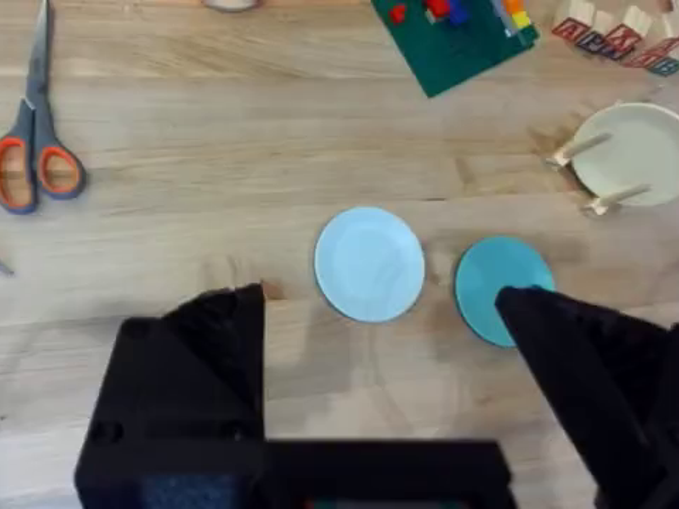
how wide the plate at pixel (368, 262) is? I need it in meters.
I'd estimate 0.113 meters.
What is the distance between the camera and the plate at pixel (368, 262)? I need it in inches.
Looks like 20.1 inches.
